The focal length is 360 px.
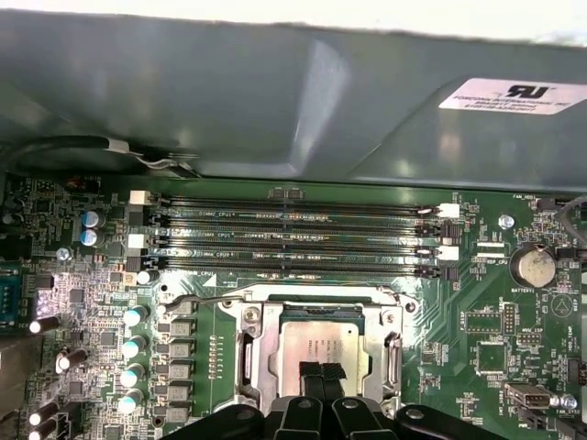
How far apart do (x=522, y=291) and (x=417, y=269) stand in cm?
6.0

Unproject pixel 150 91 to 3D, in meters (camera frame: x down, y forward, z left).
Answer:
(-0.035, 0.095, 0.038)

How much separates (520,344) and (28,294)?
0.255m

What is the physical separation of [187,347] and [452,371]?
0.137 metres

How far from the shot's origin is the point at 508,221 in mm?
193

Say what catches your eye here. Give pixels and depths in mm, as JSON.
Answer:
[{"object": "thin silvery cpu cover", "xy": [260, 353], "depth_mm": 177}, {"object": "dull silver square cpu", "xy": [321, 341], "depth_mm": 177}]

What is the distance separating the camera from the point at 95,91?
0.315 feet

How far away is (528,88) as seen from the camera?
77 mm

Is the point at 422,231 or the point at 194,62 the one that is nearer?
the point at 194,62

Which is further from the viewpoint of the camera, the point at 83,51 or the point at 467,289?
the point at 467,289

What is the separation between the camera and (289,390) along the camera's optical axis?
0.577 ft

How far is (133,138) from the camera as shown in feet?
0.459

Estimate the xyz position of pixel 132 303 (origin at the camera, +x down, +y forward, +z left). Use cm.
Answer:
(4.0, 18.1, 8.1)

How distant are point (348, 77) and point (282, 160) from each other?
9.0 centimetres

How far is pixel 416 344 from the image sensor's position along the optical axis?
0.188 m

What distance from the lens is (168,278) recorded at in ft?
0.598

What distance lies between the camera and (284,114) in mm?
108

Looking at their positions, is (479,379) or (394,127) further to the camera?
(479,379)
